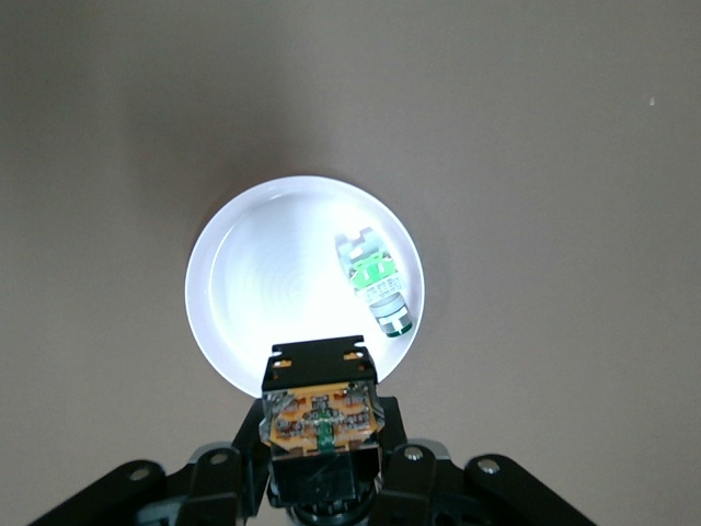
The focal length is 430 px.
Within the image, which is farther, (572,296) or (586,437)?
(586,437)

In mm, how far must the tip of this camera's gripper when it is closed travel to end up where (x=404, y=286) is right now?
185

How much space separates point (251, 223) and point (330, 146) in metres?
0.085

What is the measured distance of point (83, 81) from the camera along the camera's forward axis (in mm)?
302

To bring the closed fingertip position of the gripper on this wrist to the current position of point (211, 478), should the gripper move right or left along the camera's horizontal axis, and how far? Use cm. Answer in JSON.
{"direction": "left", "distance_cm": 2.5}

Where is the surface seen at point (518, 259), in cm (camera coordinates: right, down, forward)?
(13.9, -0.5, 35.5)

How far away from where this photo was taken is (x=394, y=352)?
1.132ft

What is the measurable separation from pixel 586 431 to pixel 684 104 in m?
0.295

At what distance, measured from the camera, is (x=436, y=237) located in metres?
0.346

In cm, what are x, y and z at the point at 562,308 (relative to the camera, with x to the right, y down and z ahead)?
(18.2, 3.8, 36.7)

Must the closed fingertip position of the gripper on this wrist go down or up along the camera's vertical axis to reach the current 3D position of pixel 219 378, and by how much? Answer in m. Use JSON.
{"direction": "down", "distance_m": 0.035}

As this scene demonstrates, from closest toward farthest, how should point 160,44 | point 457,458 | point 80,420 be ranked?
point 160,44 → point 80,420 → point 457,458

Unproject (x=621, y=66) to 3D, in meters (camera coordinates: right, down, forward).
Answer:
(0.213, -0.158, 0.333)

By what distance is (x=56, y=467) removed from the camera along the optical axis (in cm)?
35.4

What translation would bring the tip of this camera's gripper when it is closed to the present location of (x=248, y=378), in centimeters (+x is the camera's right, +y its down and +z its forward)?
(-7.4, 3.2, 17.8)

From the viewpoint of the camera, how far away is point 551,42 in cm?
32.5

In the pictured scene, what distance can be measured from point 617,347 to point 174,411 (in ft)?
1.285

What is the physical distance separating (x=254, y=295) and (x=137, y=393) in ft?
0.426

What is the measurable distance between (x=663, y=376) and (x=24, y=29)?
1.930 ft

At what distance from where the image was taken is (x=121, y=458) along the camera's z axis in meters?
0.357

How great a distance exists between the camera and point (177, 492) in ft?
0.354

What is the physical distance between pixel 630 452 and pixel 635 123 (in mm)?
302

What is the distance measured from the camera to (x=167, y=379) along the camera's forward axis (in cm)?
34.8

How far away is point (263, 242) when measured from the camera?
0.332 meters

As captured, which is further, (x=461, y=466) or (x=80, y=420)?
(x=461, y=466)

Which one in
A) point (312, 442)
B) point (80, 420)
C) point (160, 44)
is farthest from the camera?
point (80, 420)

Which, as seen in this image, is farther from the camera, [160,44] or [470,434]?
[470,434]
